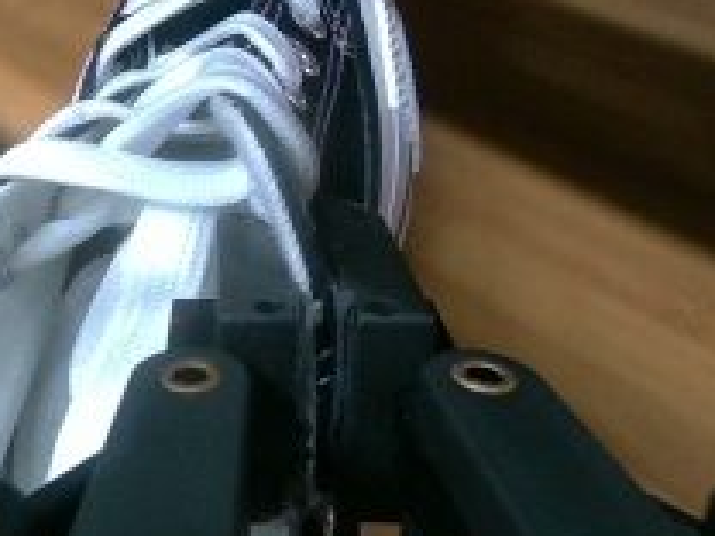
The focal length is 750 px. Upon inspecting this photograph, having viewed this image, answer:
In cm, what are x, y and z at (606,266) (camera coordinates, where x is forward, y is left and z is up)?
(21.1, -6.4, 0.1)

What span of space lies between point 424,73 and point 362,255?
176 millimetres

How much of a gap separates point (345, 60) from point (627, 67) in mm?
138

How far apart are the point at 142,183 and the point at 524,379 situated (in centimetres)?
6.2

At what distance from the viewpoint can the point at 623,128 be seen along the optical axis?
0.795ft

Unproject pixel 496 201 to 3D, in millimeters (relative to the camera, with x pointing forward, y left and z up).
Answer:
(223, -38, 19)

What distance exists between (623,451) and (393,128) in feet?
0.29

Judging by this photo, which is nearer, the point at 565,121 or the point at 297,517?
the point at 297,517

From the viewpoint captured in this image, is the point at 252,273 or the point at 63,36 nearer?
the point at 252,273

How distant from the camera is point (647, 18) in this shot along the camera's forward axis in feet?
0.90

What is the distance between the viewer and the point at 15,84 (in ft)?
0.81

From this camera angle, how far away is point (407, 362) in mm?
82

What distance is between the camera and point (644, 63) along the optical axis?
0.855ft

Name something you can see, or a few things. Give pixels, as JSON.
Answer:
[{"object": "sneaker", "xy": [180, 211]}]

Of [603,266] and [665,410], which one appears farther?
[603,266]

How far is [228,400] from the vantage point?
6.9 centimetres

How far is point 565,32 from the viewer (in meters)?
0.27

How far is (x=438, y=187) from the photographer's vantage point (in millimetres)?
226
